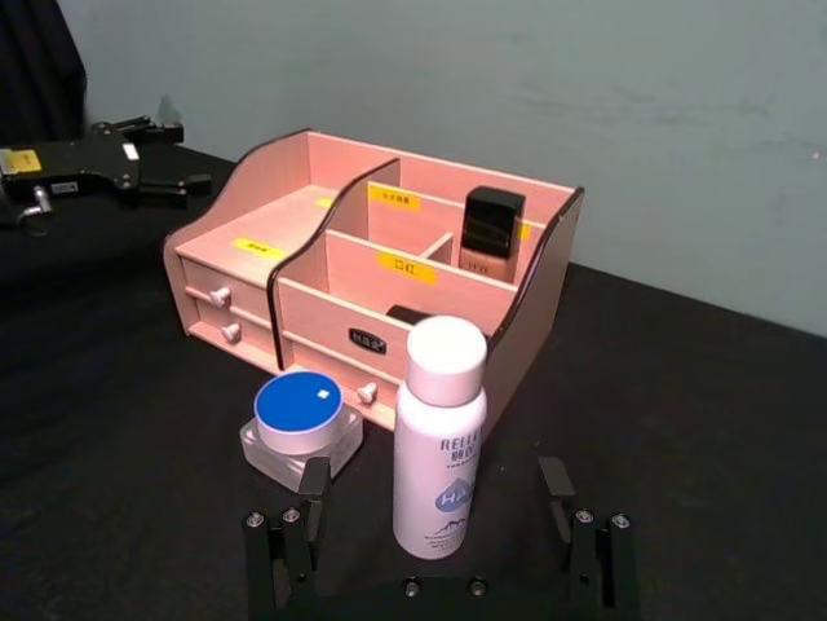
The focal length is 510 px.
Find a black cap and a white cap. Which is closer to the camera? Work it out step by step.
Black cap: at (492, 207), depth ≈ 34.6 cm
White cap: at (446, 346), depth ≈ 22.3 cm
Depths: 22.3 < 34.6
Closer to the camera: white cap
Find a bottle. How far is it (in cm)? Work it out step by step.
Location: (441, 400)
Endpoints: (394, 432), (481, 443)
Apparent size = sqrt((481 - 394)^2 + (443 - 432)^2) = 88 px
True size ≈ 4.2 cm
Distance = focal length * true size / apparent size = 510 * 4.2 / 88 = 24.3 cm
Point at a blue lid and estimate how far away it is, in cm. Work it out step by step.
Location: (297, 401)
Endpoints: (255, 402), (341, 402)
Apparent size = 341 - 255 = 86 px
True size ≈ 5.3 cm
Distance = focal length * true size / apparent size = 510 * 5.3 / 86 = 31.4 cm
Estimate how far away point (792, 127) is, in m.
0.429
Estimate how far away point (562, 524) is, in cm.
13.8
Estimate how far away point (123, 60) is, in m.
0.859
